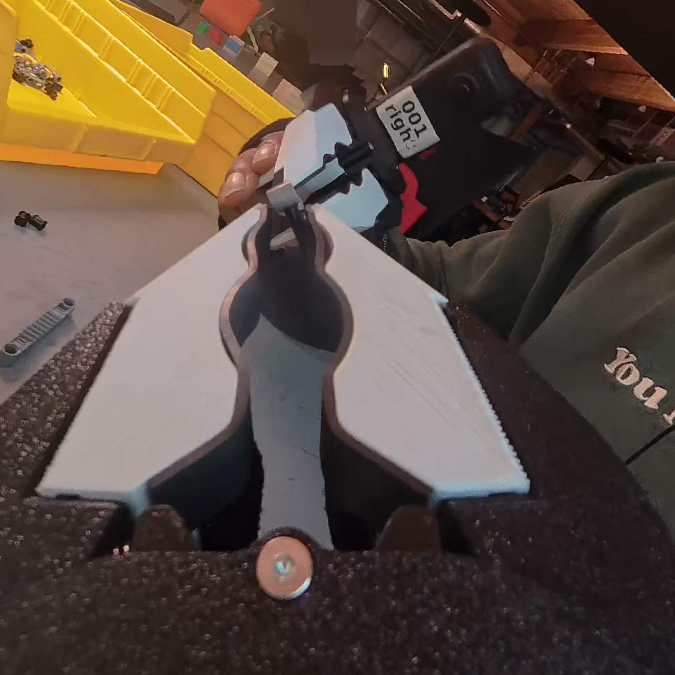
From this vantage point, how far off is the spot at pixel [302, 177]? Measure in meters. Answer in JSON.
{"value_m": 0.187}

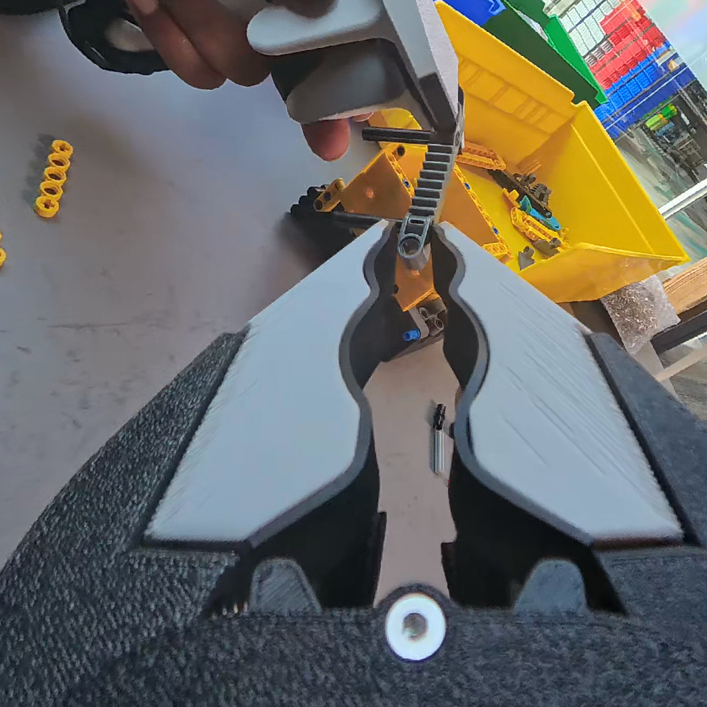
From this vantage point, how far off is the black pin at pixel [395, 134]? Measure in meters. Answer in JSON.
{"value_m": 0.158}

